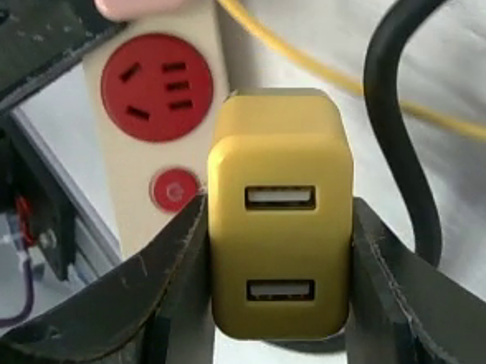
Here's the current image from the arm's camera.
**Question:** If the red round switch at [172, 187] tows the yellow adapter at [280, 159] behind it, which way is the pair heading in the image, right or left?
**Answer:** left

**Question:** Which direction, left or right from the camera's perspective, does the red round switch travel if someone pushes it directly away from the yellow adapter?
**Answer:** left

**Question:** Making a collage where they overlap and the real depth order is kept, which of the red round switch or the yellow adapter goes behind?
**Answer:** the red round switch

